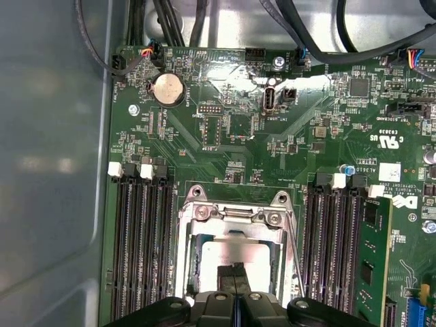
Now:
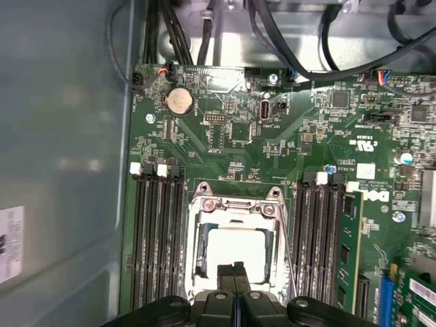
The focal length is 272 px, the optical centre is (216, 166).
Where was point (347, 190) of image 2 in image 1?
[370, 195]
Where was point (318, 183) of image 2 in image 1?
[334, 187]
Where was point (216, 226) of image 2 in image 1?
[212, 238]
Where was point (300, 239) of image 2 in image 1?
[312, 253]
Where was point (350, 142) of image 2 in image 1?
[371, 137]
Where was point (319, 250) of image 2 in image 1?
[334, 266]
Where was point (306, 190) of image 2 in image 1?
[318, 195]
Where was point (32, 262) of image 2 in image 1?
out of view
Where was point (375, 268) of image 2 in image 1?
[400, 287]
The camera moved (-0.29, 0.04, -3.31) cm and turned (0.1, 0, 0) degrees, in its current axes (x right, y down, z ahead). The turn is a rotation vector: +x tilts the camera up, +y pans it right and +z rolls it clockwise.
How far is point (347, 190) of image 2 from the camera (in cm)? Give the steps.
Same point in image 1: (370, 195)
Lens distortion: small
Corrected for the turn = (370, 195) rotated by (-0.1, 0, 0) degrees = (370, 195)
Shift in x = 370 − 347 = 23 px
Pixels from centre = 370 − 216 = 154 px
Depth = (focal length × move right − pixels from centre × move ahead) ÷ shift = (272 × (-0.29) − 154 × (-3.31)) ÷ 23 = (-78.88 − (-509.74)) ÷ 23 = 430.86 ÷ 23 = 18.7 cm
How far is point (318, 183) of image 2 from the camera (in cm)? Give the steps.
Same point in image 1: (334, 187)
Lens distortion: small
Corrected for the turn = (334, 187) rotated by (-0.1, 0, 0) degrees = (334, 187)
Shift in x = 334 − 318 = 16 px
Pixels from centre = 334 − 216 = 118 px
Depth = (focal length × move right − pixels from centre × move ahead) ÷ shift = (272 × (-0.29) − 118 × (-3.31)) ÷ 16 = (-78.88 − (-390.58)) ÷ 16 = 311.7 ÷ 16 = 19.5 cm
